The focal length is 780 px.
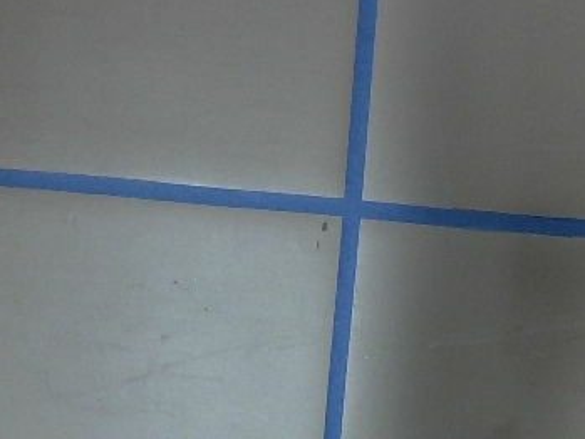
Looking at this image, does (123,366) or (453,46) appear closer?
(453,46)

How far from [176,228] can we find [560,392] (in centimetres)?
23.5

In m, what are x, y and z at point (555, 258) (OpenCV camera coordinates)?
(0.145, 0.021, 0.414)

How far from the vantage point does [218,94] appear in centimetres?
43.6

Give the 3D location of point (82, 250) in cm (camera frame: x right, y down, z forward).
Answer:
(-11.6, 1.8, 45.5)

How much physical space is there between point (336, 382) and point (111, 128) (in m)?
0.19

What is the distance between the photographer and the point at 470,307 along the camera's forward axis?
0.42m

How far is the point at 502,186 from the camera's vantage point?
0.42 m

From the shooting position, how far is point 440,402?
16.94 inches

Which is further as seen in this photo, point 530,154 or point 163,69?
point 163,69

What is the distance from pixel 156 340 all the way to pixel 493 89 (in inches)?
9.26

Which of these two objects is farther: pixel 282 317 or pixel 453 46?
pixel 282 317

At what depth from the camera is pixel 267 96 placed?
43.2 centimetres

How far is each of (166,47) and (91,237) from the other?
0.370 ft

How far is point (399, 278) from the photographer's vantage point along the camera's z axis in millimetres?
429

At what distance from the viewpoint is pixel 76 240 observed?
455 millimetres

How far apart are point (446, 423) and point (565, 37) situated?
22.3cm

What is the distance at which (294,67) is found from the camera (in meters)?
0.43

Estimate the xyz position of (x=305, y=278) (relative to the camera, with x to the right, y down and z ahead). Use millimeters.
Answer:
(8, 33, 437)

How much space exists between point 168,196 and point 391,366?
156 mm

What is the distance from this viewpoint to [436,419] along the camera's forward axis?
0.43 meters
